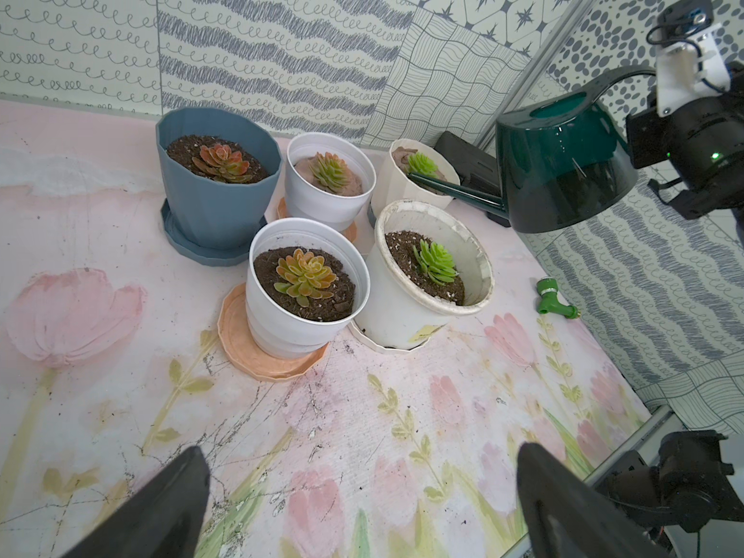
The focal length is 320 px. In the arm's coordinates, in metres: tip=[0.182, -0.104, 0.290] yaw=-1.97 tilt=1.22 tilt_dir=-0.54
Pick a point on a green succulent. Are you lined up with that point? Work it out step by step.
Green succulent: pixel (434, 258)
Going straight down, the gripper lands at: (251, 543)
Offset right in the image: about 0.155 m
Offset up in the image: about 0.268 m
Image right, in the arm's axes = (cos(yaw), sin(yaw)) = (cos(-1.97), sin(-1.97)) = (-0.389, -0.921)
Image up, in the arm's axes = (-sin(yaw), cos(yaw)) = (0.921, -0.389)
Move = offset right * image right + offset up * image up = 0.155 * (-0.389, -0.921) + 0.268 * (0.921, -0.389) = (0.187, -0.247) m
New position = tip + move = (0.182, -0.104) + (0.187, -0.247) = (0.369, -0.351) m
Length of the move = sqrt(0.187^2 + (-0.247)^2) = 0.310 m
Lined up (within 0.02 m)? 0.310 >= 0.02, so no
